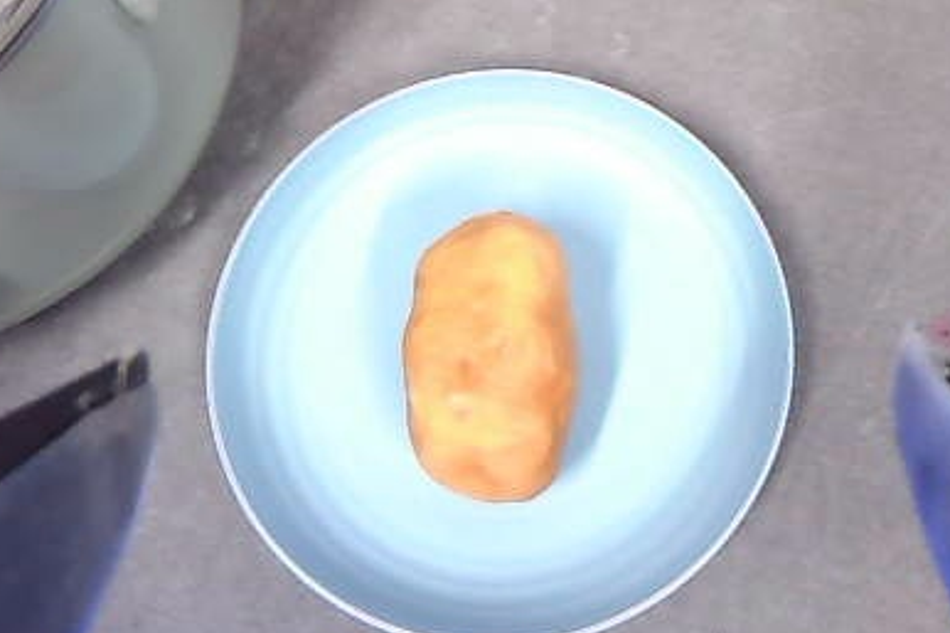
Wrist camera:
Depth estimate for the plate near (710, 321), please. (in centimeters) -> 39.5
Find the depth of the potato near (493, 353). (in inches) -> 13.5
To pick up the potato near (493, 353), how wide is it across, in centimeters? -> 5.4
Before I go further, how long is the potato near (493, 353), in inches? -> 3.6
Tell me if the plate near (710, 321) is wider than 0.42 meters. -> no
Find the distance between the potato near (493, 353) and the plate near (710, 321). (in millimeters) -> 92
